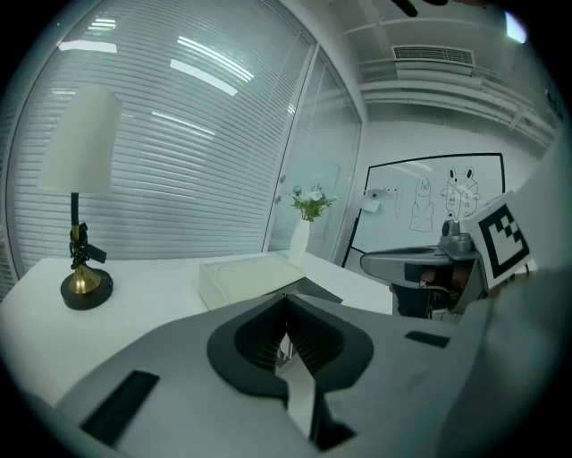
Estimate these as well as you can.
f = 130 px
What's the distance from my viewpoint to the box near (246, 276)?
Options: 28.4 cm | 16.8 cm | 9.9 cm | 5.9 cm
28.4 cm
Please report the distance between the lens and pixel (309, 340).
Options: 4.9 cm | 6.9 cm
6.9 cm
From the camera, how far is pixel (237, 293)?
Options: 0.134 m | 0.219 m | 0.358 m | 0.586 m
0.219 m
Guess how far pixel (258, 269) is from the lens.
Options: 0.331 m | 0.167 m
0.331 m
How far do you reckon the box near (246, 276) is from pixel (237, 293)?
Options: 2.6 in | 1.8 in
2.6 in
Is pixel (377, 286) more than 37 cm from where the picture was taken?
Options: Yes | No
Yes
